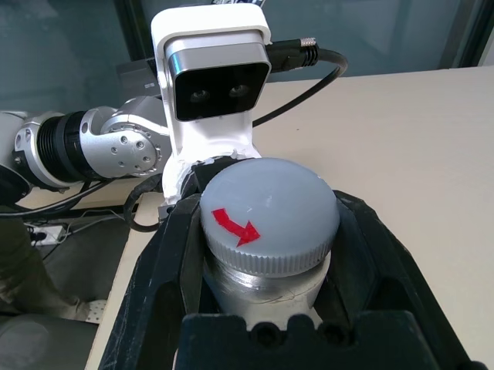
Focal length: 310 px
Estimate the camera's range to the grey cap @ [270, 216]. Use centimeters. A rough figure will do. Looks like 11 cm.
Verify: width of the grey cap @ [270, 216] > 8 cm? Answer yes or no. No.
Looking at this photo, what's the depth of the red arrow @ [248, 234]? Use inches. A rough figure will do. The red arrow @ [248, 234] sits about 4 in away.
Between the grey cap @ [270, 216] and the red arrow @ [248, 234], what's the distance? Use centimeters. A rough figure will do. 1 cm or so.
